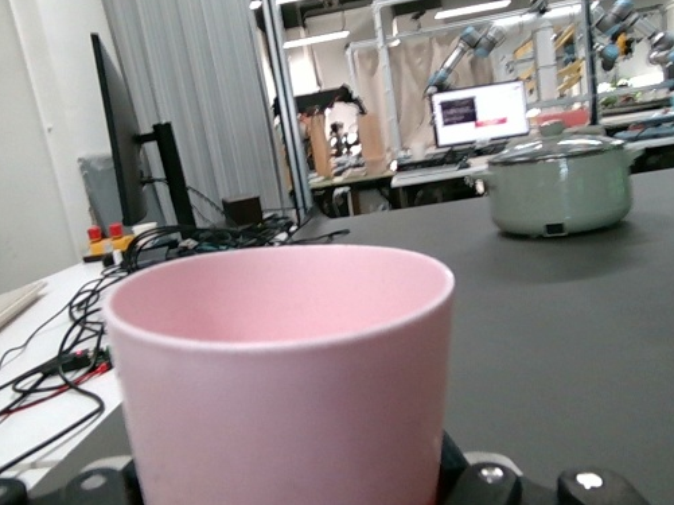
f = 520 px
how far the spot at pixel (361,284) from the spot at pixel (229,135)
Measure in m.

2.69

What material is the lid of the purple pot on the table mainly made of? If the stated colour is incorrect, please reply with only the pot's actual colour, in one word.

Green

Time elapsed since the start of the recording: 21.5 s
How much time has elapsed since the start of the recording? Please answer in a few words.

21.5 seconds

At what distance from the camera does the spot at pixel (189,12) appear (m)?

2.58

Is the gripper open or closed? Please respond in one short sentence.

The gripper is open, with its fingers spread apart around an object.

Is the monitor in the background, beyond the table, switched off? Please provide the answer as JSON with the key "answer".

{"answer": "no"}

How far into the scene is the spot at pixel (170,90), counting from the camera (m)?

2.68

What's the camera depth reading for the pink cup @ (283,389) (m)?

0.08

